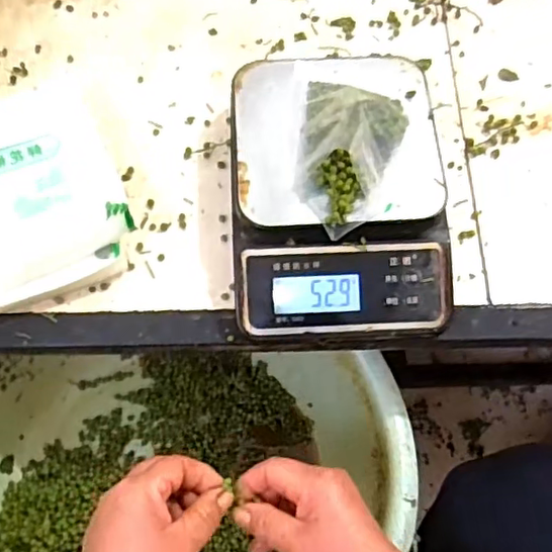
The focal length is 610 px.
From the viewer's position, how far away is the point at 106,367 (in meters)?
0.611

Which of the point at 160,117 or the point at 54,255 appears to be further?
the point at 160,117

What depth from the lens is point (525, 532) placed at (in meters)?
0.437

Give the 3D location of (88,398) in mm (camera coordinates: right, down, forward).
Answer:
(-182, 120, 596)

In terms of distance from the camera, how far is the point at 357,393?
0.534 metres

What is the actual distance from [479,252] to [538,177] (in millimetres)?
90

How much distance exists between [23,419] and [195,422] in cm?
15.7

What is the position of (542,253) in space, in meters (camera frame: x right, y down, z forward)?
(0.204, -0.017, 0.466)

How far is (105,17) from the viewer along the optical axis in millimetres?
569

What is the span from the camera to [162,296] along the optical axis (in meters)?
0.452

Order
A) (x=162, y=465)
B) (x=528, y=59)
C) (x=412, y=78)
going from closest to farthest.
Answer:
(x=162, y=465) → (x=412, y=78) → (x=528, y=59)

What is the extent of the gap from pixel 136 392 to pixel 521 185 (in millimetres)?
401

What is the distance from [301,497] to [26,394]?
0.301 metres

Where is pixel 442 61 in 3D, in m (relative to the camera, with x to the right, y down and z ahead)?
(0.147, -0.188, 0.548)

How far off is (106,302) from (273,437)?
0.241 metres

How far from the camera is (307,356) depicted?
593 millimetres

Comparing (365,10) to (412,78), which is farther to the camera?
(365,10)

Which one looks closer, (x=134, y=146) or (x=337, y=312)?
(x=337, y=312)

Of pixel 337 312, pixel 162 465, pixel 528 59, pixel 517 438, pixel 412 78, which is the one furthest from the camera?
pixel 517 438

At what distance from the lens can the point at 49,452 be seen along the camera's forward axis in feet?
1.838

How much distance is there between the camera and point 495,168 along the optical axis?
497 millimetres

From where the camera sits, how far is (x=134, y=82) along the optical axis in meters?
0.534

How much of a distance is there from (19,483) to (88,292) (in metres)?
0.216
